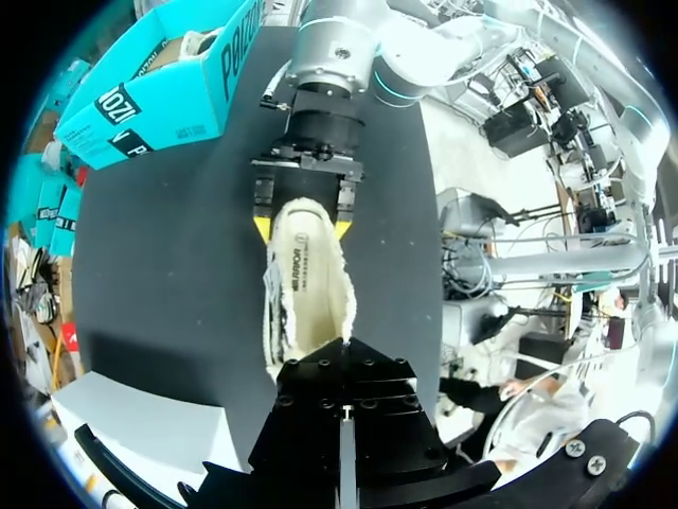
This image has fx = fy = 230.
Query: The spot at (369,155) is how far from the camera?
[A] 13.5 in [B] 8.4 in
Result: A
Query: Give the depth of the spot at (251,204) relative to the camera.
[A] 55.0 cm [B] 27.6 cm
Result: B
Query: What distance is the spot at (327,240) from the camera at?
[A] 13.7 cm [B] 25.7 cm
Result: B
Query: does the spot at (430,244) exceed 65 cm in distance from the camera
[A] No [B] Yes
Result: A
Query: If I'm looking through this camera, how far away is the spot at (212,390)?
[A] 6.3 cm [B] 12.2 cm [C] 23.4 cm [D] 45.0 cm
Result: C
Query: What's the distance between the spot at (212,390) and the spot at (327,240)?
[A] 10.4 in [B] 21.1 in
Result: A
